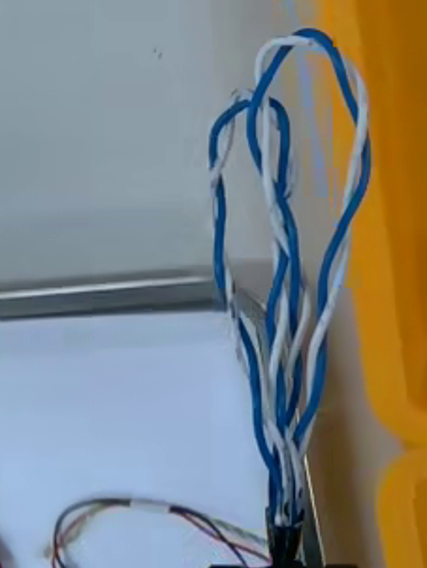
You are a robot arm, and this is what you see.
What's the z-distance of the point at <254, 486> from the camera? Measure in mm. The point at <254, 486> sits about 416 mm away.
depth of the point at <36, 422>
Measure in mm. 444 mm from the camera.
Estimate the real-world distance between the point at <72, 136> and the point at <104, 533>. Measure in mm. 236 mm or so.
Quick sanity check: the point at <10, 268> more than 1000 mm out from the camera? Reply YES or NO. NO
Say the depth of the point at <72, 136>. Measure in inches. It's roughly 14.8 in from the lens.
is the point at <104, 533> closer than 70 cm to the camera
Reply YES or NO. YES
